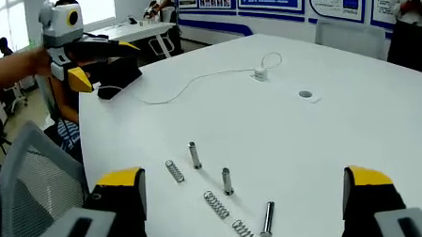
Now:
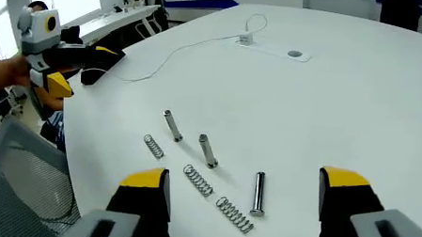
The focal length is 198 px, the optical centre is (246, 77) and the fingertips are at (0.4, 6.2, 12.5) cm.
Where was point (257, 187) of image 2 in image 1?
[268, 214]
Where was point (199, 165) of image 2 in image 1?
[218, 191]
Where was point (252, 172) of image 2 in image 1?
[263, 201]
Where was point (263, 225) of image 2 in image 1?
out of view
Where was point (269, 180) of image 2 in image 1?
[278, 208]
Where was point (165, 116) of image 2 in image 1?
[190, 147]
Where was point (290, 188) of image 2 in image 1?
[296, 216]
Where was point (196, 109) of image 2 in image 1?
[215, 140]
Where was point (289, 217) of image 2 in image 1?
out of view
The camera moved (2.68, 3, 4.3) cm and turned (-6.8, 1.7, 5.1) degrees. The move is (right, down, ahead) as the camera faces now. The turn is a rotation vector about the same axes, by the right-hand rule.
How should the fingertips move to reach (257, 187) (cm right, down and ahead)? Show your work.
In image 1: (268, 214)
Lens distortion: too large to triangulate
Depth by eye ≈ 21.3 cm
Right of the camera ≈ 1.4 cm
Down from the camera ≈ 13.3 cm
From the fingertips = (right, down, depth) − fingertips = (1.4, 13.3, 21.3) − (0.4, 6.2, 12.5) = (1.0, 7.1, 8.8) cm
Between the fingers? no
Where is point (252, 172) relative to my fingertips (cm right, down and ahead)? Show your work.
In image 1: (263, 201)
Lens distortion: too large to triangulate
Depth by eye ≈ 24.3 cm
Right of the camera ≈ 0.8 cm
Down from the camera ≈ 12.6 cm
From the fingertips = (right, down, depth) − fingertips = (0.8, 12.6, 24.3) − (0.4, 6.2, 12.5) = (0.4, 6.4, 11.8) cm
Between the fingers? no
